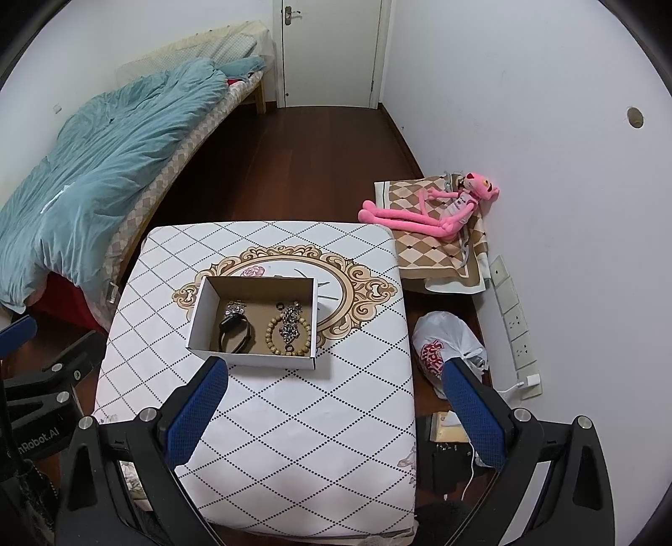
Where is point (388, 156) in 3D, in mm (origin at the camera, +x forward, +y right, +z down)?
(1540, 360, -852)

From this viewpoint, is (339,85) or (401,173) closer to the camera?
(401,173)

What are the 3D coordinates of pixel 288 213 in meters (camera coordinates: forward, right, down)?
(1.201, -0.221, -0.348)

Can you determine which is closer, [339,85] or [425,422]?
[425,422]

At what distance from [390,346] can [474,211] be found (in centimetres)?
66.1

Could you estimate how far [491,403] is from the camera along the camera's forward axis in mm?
72

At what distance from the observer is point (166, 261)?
46.9 centimetres

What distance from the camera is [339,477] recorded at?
0.288 metres

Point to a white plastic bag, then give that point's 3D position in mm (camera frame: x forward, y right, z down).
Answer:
[447, 344], at (690, 329, 171)

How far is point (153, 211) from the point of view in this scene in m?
0.667

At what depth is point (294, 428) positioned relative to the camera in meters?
0.326

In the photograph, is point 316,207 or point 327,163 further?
point 327,163

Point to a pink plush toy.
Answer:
(437,207)

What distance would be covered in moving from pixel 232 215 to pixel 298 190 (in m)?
0.370

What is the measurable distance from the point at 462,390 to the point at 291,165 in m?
1.566

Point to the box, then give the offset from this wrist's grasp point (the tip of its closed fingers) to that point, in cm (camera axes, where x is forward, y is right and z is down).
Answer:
(254,321), offset (28.0, -13.3, 2.3)

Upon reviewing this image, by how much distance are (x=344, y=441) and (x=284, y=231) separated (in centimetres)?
40.5

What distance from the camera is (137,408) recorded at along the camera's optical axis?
0.307 metres

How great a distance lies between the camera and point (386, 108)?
1844 mm

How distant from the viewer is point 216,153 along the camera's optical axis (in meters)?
1.508
